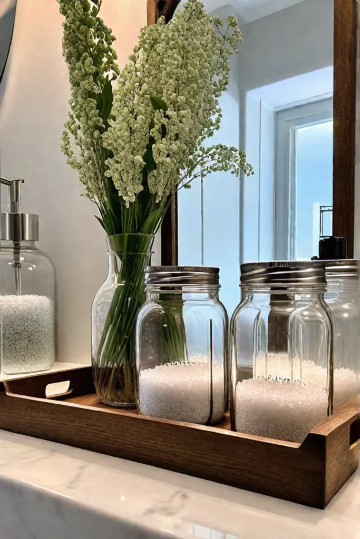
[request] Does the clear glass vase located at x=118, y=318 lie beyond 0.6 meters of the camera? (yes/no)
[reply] Yes.
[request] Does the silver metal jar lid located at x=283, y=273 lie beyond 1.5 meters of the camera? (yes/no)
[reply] No.
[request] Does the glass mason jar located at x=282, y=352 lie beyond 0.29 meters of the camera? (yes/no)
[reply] Yes.
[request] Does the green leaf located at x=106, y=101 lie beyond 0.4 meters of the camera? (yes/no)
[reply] Yes.
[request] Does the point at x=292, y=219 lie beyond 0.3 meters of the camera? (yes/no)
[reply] Yes.
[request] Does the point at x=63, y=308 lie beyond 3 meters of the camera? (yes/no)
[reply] No.
